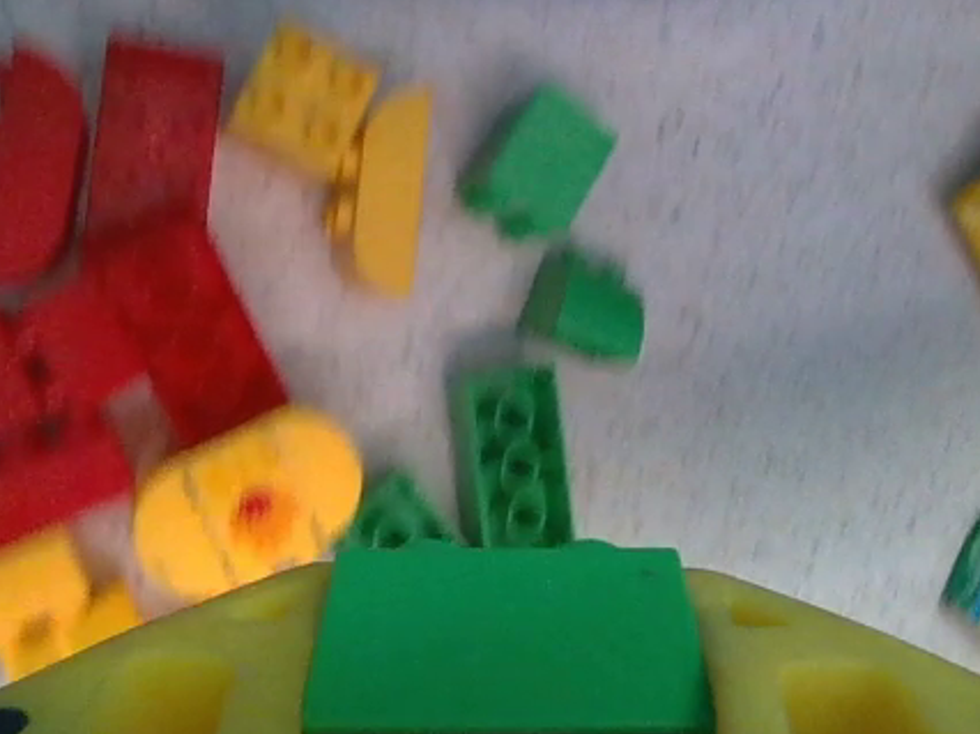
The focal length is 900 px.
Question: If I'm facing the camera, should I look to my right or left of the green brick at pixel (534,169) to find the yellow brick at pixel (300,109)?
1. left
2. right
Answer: 2.

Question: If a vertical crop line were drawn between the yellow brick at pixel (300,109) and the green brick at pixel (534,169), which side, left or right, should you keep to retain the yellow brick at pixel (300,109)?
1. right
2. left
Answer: 2.

